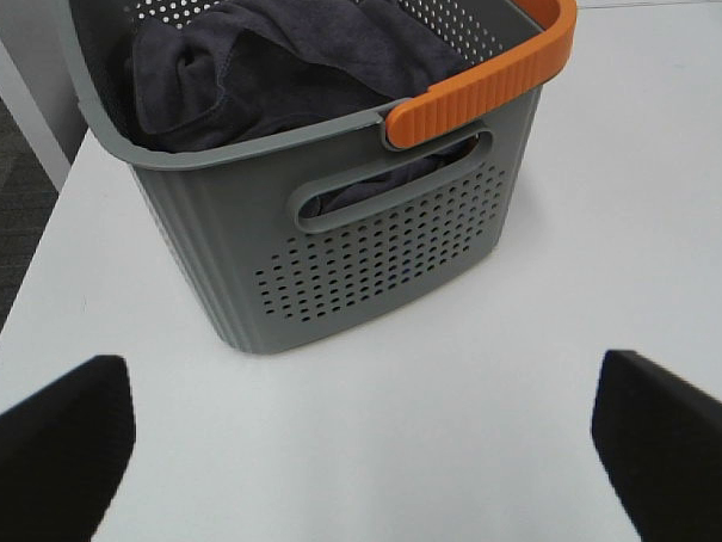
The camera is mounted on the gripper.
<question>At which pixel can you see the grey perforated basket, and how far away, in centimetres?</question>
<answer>(378, 254), 35.9 cm</answer>
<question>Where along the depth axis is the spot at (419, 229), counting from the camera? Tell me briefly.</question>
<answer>The z-distance from the camera to the spot at (419, 229) is 36.0 cm.</answer>
